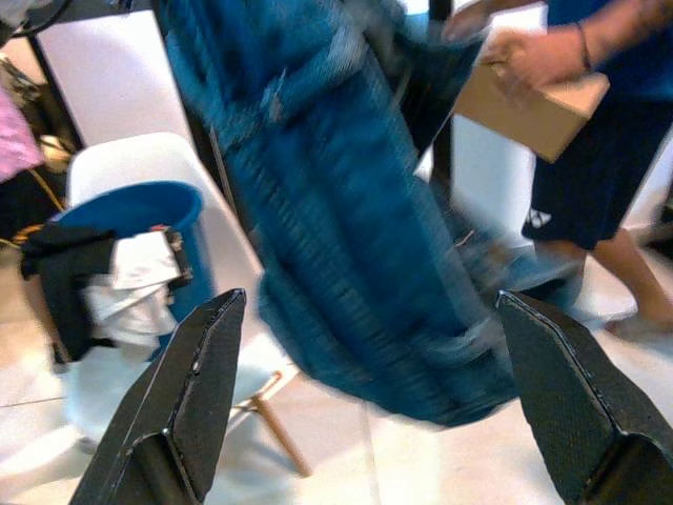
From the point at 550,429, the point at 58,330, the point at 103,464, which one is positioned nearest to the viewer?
the point at 103,464

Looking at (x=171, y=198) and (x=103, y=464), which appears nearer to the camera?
(x=103, y=464)

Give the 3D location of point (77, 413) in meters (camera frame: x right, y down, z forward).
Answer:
(-0.454, 0.296, 0.751)

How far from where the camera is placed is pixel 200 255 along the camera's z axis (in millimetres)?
841

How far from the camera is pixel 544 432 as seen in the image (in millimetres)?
90

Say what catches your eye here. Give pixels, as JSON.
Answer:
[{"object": "cardboard box", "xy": [531, 100]}]

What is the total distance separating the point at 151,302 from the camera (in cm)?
73.6

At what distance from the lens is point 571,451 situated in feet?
0.261

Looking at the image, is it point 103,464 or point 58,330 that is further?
point 58,330

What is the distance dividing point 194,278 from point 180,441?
0.791 metres

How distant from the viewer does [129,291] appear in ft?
2.348

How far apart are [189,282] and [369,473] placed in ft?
1.862

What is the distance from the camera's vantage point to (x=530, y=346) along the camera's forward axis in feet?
0.310

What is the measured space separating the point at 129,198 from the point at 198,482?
89.1cm

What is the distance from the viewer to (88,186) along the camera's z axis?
87.0 cm

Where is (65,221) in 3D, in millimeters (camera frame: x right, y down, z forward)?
(-508, -46, 804)

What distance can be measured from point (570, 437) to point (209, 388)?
0.068 meters

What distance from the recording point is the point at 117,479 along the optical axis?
62 mm
